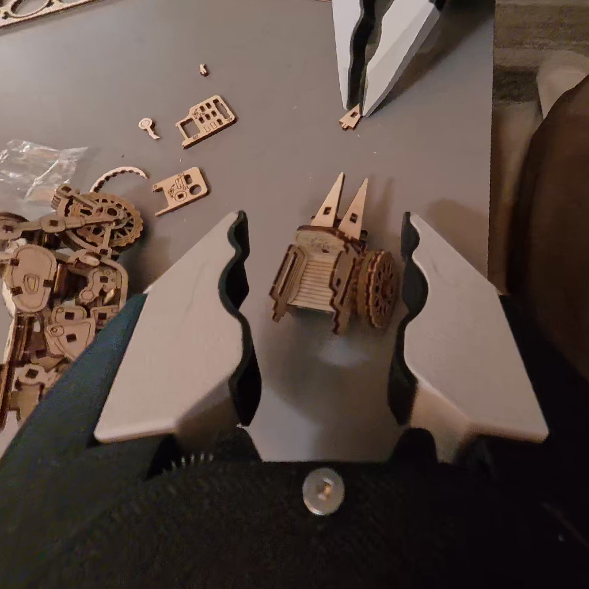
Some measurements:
<question>Estimate, in the real 3D scene, the distance from the grey table near 273,62 to the small wooden sub-assembly near 333,276. (in inches) Digits only.</question>
<answer>7.2</answer>
<question>Estimate, in the real 3D scene, the distance from the point at 512,84 to the point at 177,37. (in inches) Digits only.</question>
<answer>48.3</answer>
<question>Estimate, in the real 3D scene, the distance from the point at 313,166 to the point at 295,121. (in inches) Digits only.</question>
<answer>1.5</answer>
<question>Estimate, in the real 3D scene, the distance from the point at 566,80 to the point at 167,241. (in inches) Digits only.</question>
<answer>13.2</answer>
<question>How far is the small wooden sub-assembly near 333,276 from me, looking through this camera? (in inches) Digits only.</question>
<answer>5.6</answer>
<question>Determine whether the grey table near 273,62 is positioned at a distance of less than 4 inches from the camera. (Y/N)</question>
<answer>N</answer>
<question>Can you see whether the point at 313,166 or the point at 566,80 is farther from the camera?</question>
<answer>point at 566,80</answer>
<question>ok so the point at 365,379 and the point at 512,84, which one is further away from the camera in this shot</question>
<answer>point at 512,84</answer>
